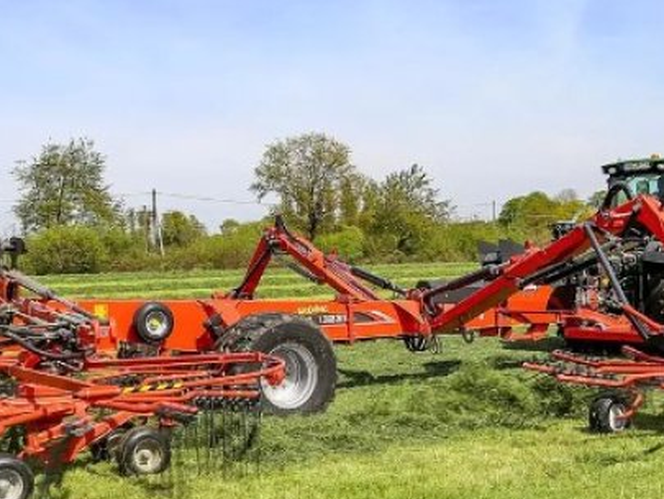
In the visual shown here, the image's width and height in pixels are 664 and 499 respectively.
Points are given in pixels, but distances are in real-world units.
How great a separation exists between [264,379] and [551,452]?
2202 mm

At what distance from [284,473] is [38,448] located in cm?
148

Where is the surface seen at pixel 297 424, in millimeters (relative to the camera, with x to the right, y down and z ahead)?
(-251, 1275, 7475)

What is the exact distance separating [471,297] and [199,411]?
382 cm

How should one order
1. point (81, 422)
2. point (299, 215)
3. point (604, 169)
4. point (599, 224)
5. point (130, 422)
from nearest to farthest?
point (81, 422)
point (130, 422)
point (599, 224)
point (604, 169)
point (299, 215)

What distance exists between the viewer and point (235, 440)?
6.89m

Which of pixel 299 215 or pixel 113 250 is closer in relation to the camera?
pixel 113 250

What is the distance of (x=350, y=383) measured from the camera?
10068 millimetres

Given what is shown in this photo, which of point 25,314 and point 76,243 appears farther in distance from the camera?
point 76,243

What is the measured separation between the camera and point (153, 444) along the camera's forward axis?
6.19 metres

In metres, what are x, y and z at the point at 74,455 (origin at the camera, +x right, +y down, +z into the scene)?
(-1.50, 1.20, 6.00)

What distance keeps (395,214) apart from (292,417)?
127 ft

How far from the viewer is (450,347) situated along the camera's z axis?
13.2m

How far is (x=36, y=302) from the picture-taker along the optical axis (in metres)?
7.49

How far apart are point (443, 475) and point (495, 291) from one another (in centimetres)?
304

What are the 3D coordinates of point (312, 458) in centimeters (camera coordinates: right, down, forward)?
(-13, 136, 664)

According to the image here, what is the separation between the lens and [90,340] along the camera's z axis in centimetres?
724

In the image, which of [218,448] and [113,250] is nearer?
[218,448]

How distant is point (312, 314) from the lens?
8848 mm

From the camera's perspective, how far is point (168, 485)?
19.7 feet

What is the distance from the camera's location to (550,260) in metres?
8.46

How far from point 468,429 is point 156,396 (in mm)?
2518

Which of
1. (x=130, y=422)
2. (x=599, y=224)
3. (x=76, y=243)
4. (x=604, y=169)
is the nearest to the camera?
(x=130, y=422)
